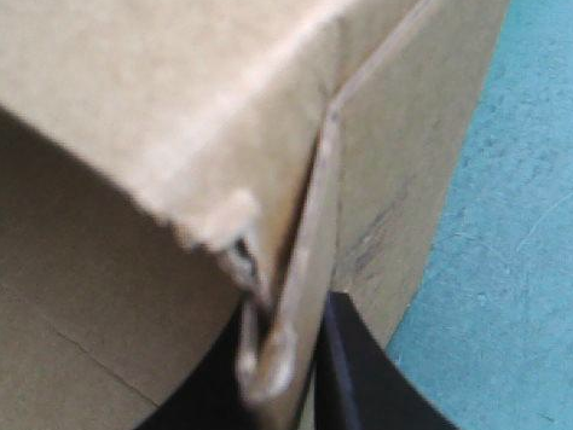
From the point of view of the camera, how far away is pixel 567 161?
0.884ft

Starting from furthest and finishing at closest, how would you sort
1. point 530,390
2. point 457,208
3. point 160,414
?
point 457,208 → point 530,390 → point 160,414

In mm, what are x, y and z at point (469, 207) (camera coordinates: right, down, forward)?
(81, -4, 265)

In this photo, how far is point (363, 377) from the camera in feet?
0.289

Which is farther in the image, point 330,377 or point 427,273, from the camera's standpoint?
point 427,273

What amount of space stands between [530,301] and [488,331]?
0.85 inches

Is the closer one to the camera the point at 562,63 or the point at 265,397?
the point at 265,397

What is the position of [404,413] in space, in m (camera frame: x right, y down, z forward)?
(0.015, 0.026, 0.079)

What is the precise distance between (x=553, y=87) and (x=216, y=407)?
0.262 meters

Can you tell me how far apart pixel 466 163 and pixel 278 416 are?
21.1 cm

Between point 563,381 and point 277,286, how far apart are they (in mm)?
191

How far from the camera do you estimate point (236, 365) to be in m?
0.089

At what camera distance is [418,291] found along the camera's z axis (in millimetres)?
252

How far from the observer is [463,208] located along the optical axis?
10.44 inches

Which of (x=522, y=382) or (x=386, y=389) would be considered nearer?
(x=386, y=389)

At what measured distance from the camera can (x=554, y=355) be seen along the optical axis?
237 mm

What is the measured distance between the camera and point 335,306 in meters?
0.110

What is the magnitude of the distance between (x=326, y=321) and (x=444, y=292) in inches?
6.21

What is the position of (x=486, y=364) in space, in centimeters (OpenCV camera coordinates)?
(7.8, 5.8, 23.8)

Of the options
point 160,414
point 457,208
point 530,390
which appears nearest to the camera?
point 160,414

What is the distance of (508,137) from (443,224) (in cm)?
5.5

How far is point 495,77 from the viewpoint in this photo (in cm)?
29.2

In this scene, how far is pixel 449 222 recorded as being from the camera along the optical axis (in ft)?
0.863
